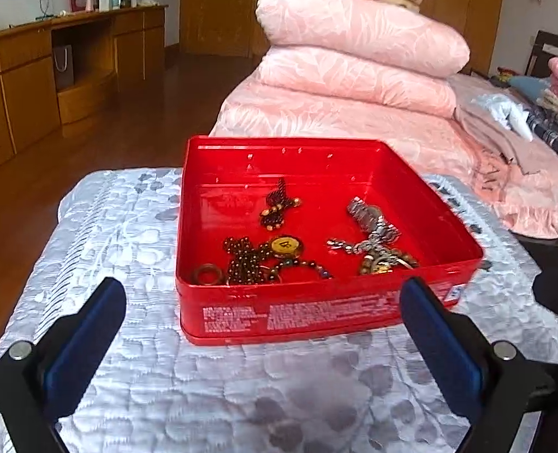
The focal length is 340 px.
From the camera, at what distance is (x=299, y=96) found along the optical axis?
91.9 cm

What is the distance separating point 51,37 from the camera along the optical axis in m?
1.212

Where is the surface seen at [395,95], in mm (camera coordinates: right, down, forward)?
(353, -382, 905)

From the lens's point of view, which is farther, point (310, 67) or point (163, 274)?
point (310, 67)

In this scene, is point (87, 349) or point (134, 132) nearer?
point (87, 349)

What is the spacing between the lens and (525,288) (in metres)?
0.306

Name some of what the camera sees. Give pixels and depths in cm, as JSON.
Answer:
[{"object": "red tin box", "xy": [305, 314], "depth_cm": 23.1}, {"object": "yellow pendant", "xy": [285, 245], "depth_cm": 32.6}, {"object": "silver watch", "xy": [370, 221], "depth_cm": 35.6}, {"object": "wooden cabinet", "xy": [10, 93], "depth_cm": 107.6}, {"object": "silver quilted table cover", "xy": [207, 421], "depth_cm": 19.2}]

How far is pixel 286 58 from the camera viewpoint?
904mm

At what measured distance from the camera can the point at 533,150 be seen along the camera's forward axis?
2.768 feet

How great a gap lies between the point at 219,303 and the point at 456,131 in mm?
939

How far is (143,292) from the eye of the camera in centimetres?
26.8

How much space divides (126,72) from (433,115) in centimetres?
207.7

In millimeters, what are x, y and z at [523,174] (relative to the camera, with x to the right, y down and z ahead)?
(696, -123, 759)

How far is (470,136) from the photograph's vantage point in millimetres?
857

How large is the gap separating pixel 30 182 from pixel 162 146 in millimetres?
675

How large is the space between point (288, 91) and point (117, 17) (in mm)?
1662

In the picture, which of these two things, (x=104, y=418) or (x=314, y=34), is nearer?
(x=104, y=418)

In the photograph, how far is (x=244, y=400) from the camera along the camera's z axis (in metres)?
0.208
